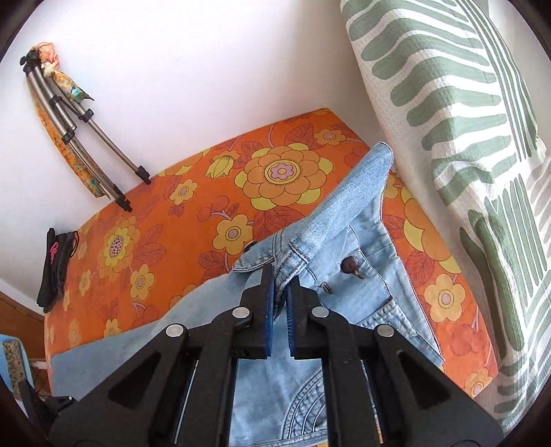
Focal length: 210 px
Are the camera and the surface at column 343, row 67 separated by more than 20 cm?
yes
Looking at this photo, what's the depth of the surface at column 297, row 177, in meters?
~0.370 m
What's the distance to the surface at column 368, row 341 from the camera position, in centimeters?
~6.8 cm
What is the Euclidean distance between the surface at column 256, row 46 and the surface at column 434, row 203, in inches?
~17.6 in
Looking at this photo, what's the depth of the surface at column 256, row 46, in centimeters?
~32.4 cm
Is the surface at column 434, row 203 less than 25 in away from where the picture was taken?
yes
